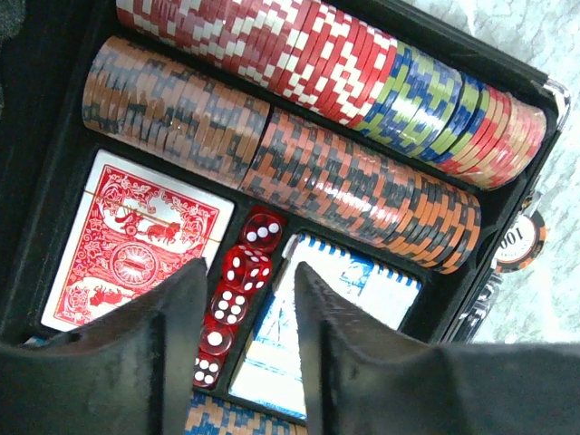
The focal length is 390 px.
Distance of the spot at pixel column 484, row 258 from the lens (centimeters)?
18.7 cm
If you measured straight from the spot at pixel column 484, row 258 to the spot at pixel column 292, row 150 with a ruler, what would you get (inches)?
4.1 in
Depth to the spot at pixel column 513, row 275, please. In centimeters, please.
23.1 cm
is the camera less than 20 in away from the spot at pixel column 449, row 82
yes
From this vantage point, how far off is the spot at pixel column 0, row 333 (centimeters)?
16.0 cm
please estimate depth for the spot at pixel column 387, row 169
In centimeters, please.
16.6 cm
